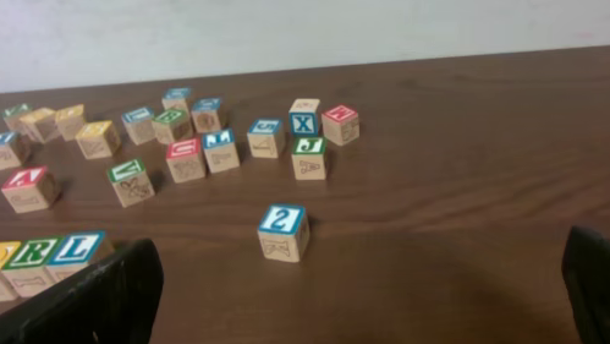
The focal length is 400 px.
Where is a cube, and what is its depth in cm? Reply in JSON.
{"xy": [130, 180], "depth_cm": 36.0}
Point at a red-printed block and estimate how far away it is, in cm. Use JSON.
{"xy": [183, 147], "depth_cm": 39.3}
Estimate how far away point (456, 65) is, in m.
0.595
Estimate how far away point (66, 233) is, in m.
0.345
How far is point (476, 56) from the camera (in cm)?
61.7
